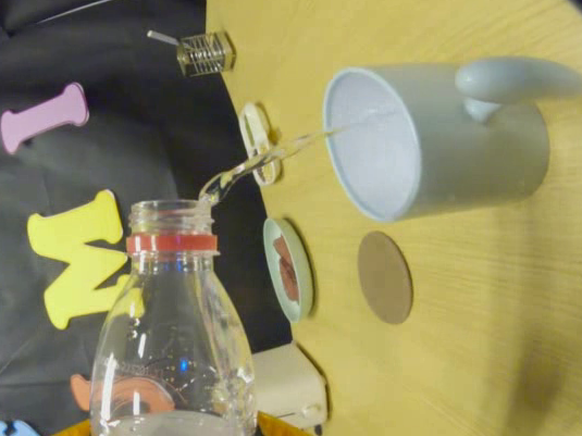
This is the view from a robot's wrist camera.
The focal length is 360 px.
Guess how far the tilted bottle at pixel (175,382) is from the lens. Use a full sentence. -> The depth of the tilted bottle at pixel (175,382) is 8.5 centimetres.
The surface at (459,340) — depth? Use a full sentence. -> The distance between the camera and the surface at (459,340) comes out to 25.1 centimetres.
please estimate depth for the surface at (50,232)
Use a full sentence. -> The camera depth at the surface at (50,232) is 75.2 centimetres.
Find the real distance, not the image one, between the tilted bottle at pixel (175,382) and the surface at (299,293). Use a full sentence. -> The real-world distance between the tilted bottle at pixel (175,382) and the surface at (299,293) is approximately 51.7 centimetres.
